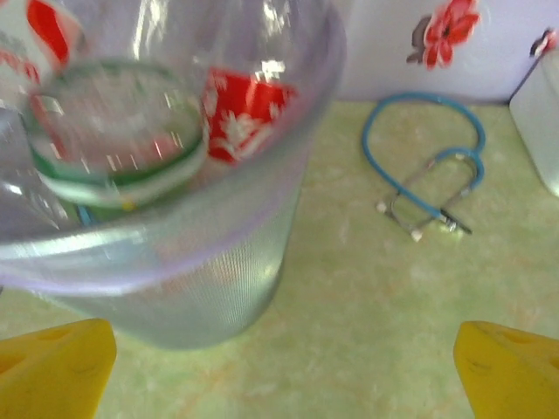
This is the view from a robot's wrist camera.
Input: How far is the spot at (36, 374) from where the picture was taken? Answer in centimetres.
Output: Estimated at 6.7 centimetres.
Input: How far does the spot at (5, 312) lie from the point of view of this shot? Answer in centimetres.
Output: Roughly 36.9 centimetres.
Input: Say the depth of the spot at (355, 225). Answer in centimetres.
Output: About 43.9 centimetres from the camera.
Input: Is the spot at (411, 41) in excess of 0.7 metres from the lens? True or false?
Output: False
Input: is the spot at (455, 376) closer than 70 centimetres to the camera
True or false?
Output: True
